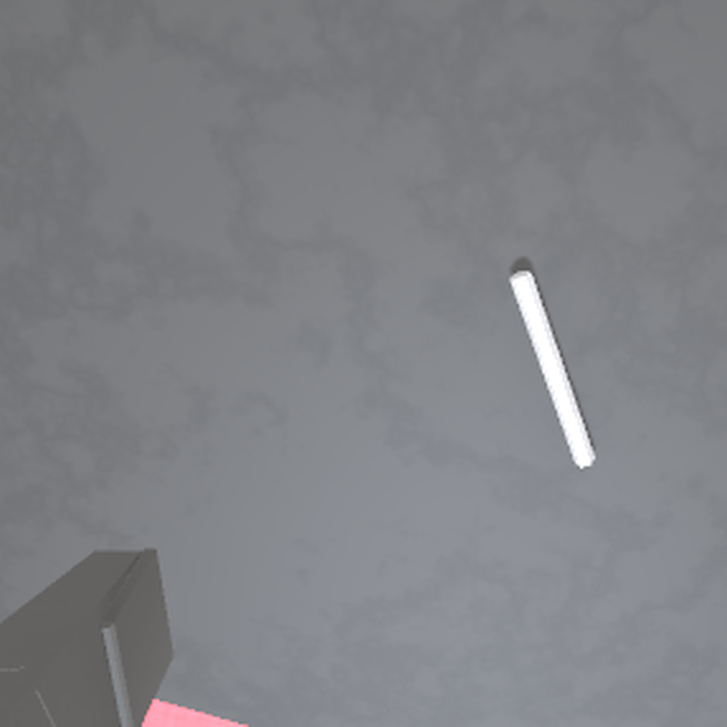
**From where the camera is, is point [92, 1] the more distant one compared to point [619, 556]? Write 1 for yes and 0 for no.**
0

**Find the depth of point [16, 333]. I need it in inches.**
13.8

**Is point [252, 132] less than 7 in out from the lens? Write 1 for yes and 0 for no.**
0

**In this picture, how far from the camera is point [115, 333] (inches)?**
13.6

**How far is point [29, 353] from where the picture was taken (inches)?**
13.9

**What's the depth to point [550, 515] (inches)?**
14.0

